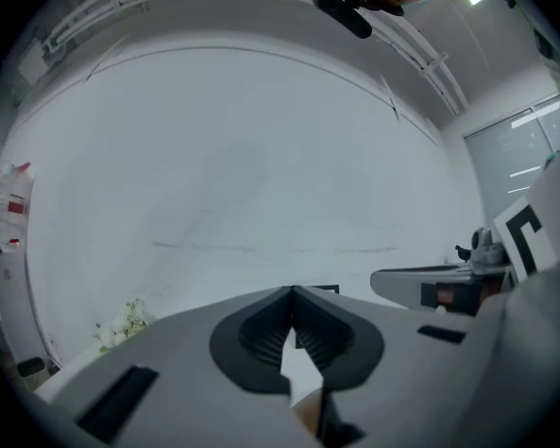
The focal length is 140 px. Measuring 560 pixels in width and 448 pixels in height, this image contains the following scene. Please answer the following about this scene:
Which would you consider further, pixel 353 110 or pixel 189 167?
pixel 353 110

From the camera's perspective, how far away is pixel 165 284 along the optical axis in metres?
0.36

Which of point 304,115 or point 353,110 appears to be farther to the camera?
point 353,110

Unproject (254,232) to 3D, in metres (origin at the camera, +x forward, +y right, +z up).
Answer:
(0.440, -0.079, -0.025)

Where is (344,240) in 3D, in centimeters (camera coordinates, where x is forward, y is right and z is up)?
(50.9, 24.4, -6.5)

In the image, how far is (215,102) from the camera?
442mm

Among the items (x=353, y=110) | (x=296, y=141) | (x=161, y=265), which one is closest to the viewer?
(x=161, y=265)

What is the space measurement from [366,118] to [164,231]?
1115mm

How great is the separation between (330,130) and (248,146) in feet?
1.25

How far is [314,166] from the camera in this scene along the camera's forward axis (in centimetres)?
51.3

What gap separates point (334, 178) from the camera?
0.53 metres

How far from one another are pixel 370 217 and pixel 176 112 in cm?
91.9

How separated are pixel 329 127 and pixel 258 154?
37.4 cm

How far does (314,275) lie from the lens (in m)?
0.47

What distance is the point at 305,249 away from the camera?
0.47 metres

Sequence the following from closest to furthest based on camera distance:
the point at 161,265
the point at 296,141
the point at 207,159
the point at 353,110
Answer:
1. the point at 161,265
2. the point at 207,159
3. the point at 296,141
4. the point at 353,110

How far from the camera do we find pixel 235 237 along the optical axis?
0.43m

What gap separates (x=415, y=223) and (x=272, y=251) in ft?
2.83

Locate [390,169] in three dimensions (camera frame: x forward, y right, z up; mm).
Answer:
(631, 612, 301)

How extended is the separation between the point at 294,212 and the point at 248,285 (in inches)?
10.95

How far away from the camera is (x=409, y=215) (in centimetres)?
63.4

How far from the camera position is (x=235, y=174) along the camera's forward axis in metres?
0.44
